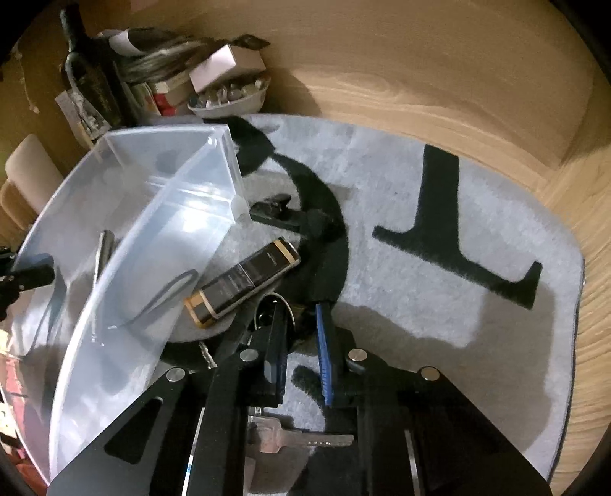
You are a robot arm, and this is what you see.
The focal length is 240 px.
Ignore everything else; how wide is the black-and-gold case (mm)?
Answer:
About 23 mm.
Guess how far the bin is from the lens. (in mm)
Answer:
About 86 mm.
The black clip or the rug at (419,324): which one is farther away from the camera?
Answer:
The black clip.
